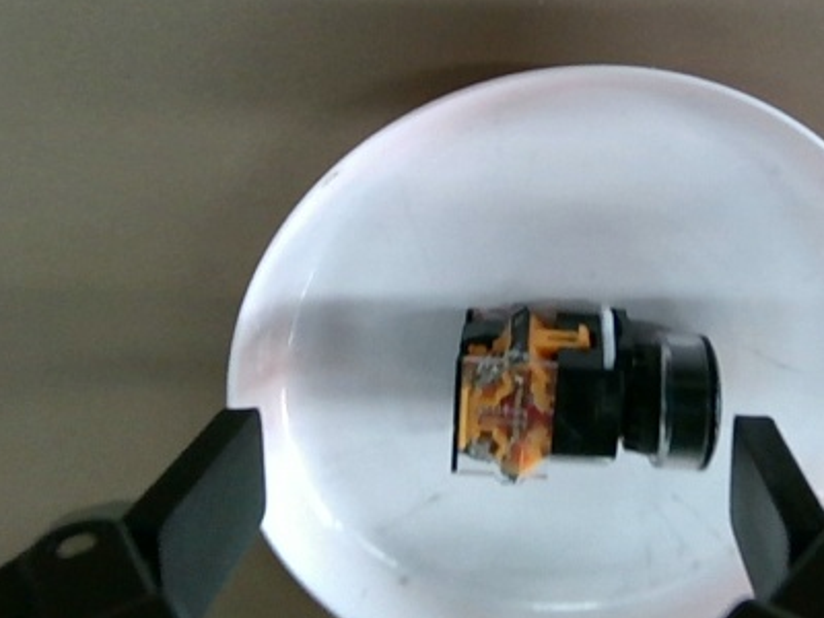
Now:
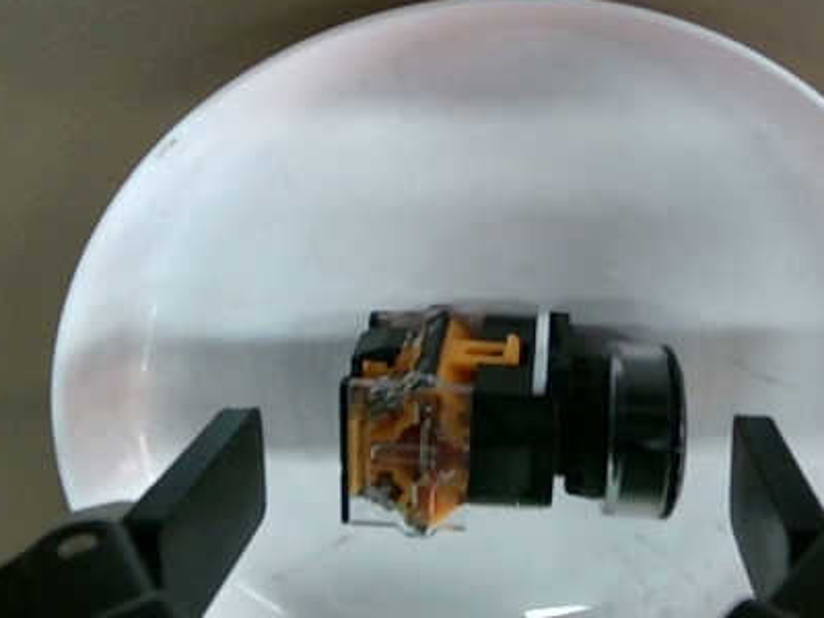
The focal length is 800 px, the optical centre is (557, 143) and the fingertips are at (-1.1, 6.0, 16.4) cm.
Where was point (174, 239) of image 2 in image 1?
[321, 248]
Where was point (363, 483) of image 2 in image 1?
[469, 439]
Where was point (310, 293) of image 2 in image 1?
[420, 291]
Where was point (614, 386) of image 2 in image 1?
[664, 365]
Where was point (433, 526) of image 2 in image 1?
[522, 475]
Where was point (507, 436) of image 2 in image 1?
[582, 403]
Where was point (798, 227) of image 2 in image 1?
[804, 241]
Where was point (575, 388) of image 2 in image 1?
[636, 365]
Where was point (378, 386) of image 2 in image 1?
[484, 362]
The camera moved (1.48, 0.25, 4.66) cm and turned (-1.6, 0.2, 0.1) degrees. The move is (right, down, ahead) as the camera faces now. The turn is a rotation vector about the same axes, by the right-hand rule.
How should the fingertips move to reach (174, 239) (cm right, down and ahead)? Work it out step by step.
In image 1: (321, 248)
Lens distortion: small
Corrected for the turn = (321, 248) rotated by (1.6, -0.2, -0.1) degrees = (319, 226)
Shift in x = 319 - 174 = 145 px
Pixels from centre = 319 - 557 = -238 px
Depth = (focal length * move right - pixels from centre * move ahead) / shift = (800 * 1.48 - (-238) * 4.66) / 145 = (1184 - (-1109.08)) / 145 = 2293.08 / 145 = 15.8 cm
Right of the camera = (x - centre x) * depth / focal length = (174 - 557) * 15.8 / 800 = -7.6 cm
Down from the camera = (y - centre y) * depth / focal length = (239 - 143) * 15.8 / 800 = 1.9 cm
From the fingertips = (right, down, depth) - fingertips = (-7.6, 1.9, 15.8) - (-1.1, 6.0, 16.4) = (-6.5, -4.1, -0.6) cm
Between the fingers? no
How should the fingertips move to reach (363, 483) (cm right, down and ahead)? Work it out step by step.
In image 1: (469, 439)
Lens distortion: small
Corrected for the turn = (469, 439) rotated by (1.6, -0.2, -0.1) degrees = (468, 414)
Shift in x = 468 - 363 = 105 px
Pixels from centre = 468 - 557 = -89 px
Depth = (focal length * move right - pixels from centre * move ahead) / shift = (800 * 1.48 - (-89) * 4.66) / 105 = (1184 - (-414.74)) / 105 = 1598.74 / 105 = 15.2 cm
Right of the camera = (x - centre x) * depth / focal length = (363 - 557) * 15.2 / 800 = -3.7 cm
Down from the camera = (y - centre y) * depth / focal length = (483 - 143) * 15.2 / 800 = 6.5 cm
From the fingertips = (right, down, depth) - fingertips = (-3.7, 6.5, 15.2) - (-1.1, 6.0, 16.4) = (-2.6, 0.5, -1.2) cm
Between the fingers? maybe
